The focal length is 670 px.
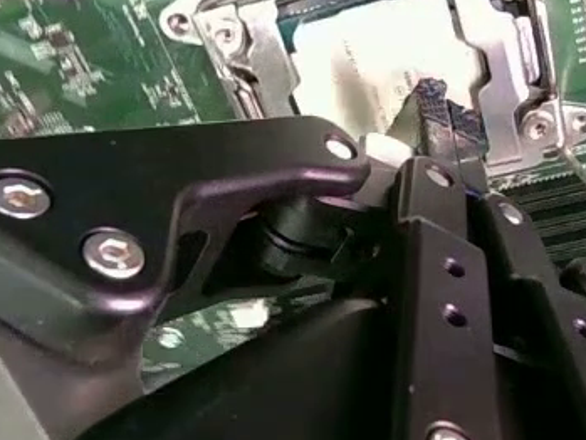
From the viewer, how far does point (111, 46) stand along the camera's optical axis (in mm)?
177

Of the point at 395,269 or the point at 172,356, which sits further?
the point at 172,356

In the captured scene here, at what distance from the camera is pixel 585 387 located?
3.04 inches

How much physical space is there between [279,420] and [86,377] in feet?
0.071

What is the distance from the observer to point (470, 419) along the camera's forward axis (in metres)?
0.067

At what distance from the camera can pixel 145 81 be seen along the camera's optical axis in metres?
0.182

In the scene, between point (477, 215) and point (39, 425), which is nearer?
point (39, 425)

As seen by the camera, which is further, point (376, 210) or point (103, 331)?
point (376, 210)

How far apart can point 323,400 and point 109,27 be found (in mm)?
132

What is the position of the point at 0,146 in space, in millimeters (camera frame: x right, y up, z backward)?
(-34, 9, -82)

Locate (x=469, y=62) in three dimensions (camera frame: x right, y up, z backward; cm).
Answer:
(4.3, 3.8, -15.8)

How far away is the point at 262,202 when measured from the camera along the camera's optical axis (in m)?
0.108

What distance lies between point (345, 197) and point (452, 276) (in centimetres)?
3.1

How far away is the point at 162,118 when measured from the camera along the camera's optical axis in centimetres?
18.9

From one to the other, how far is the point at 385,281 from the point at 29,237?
0.149ft

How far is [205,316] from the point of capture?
23.3 cm

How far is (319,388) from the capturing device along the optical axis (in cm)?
7.4

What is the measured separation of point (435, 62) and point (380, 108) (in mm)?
19

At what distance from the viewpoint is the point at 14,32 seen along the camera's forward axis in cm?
17.9

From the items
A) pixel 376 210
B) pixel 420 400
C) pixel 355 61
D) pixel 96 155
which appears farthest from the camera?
pixel 355 61

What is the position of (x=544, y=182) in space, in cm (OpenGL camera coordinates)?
(7.2, 1.1, -18.3)

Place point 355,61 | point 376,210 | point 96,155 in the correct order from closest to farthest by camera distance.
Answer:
point 96,155
point 376,210
point 355,61
